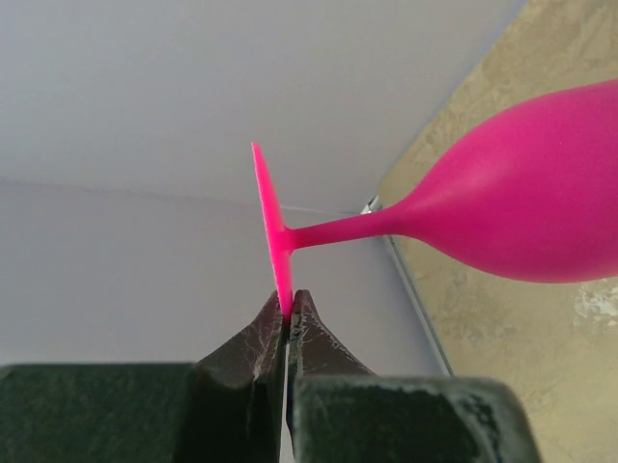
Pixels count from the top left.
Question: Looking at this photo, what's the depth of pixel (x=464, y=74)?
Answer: 21.2 inches

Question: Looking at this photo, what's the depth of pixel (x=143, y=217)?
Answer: 21.5 inches

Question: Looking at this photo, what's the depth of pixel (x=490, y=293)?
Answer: 19.3 inches

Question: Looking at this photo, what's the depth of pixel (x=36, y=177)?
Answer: 19.7 inches

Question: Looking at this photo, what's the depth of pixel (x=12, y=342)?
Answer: 15.3 inches

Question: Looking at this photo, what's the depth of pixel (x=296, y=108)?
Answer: 20.7 inches

